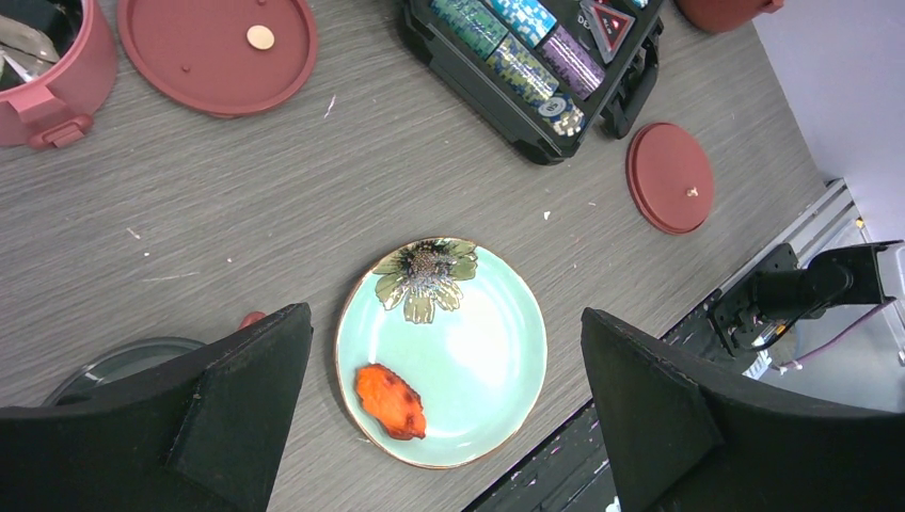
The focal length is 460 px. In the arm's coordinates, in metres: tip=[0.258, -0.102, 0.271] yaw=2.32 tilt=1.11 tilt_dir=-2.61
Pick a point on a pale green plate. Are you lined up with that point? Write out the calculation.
Pale green plate: at (466, 356)
Going straight down, the gripper lands at: (326, 335)
Error right in the image ~ 0.127 m
Error up in the image ~ -0.018 m
Image right, in the arm's axes = (cos(yaw), sin(yaw)) = (cos(2.32), sin(2.32)) = (-0.681, 0.732)
Image up, in the arm's axes = (-sin(yaw), cos(yaw)) = (-0.732, -0.681)
Move = error right * image right + error up * image up = 0.127 * (-0.681, 0.732) + (-0.018) * (-0.732, -0.681) = (-0.073, 0.105) m
New position = tip + move = (0.258, -0.102) + (-0.073, 0.105) = (0.185, 0.003) m
Distance to move = sqrt((-0.073)**2 + 0.105**2) = 0.128 m
Lined up (within 0.02 m)? 0.128 >= 0.02, so no
